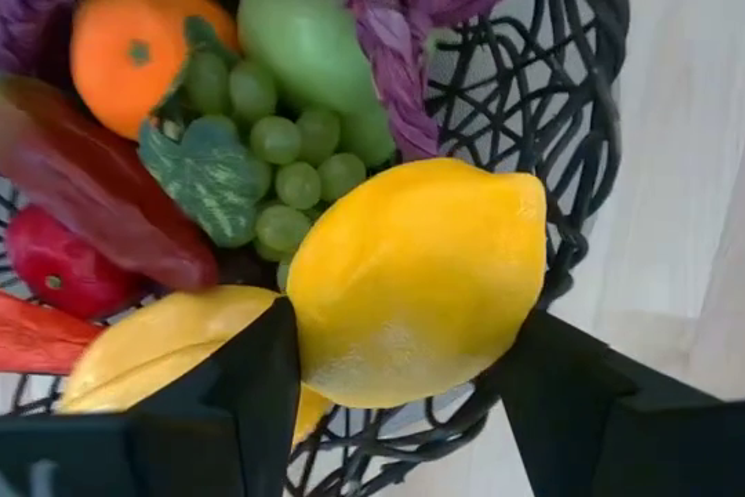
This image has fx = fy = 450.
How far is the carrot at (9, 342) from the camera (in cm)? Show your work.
Real size ≈ 3.2 cm
Edge pixels: (5, 370), (17, 298)
Size in pixels = √((17 − 5)² + (370 − 298)²) = 73 px
Depth = focal length × real size / size in pixels = 450 × 3.2 / 73 = 19.7 cm
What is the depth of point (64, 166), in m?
0.18
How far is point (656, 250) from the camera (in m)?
0.22
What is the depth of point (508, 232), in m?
0.08
